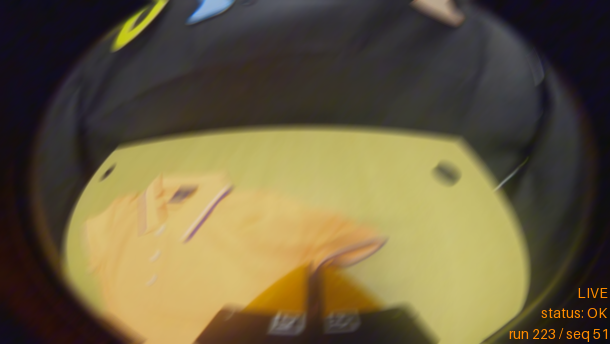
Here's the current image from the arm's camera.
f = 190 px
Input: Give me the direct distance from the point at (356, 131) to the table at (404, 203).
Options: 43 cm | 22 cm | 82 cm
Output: 22 cm
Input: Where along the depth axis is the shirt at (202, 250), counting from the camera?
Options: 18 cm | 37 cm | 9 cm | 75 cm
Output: 18 cm
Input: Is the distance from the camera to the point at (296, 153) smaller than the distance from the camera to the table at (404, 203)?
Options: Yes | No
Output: No
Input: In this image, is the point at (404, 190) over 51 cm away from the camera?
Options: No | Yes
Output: No
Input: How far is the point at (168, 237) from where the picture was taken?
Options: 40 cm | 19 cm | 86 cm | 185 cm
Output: 19 cm
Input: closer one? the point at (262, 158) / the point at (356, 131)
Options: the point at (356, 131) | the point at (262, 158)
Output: the point at (262, 158)
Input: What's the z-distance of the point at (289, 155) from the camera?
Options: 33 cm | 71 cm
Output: 33 cm
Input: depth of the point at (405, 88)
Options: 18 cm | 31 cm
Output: 31 cm
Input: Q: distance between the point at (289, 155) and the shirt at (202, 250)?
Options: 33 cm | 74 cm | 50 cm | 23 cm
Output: 23 cm
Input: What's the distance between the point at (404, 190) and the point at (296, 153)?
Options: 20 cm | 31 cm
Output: 20 cm
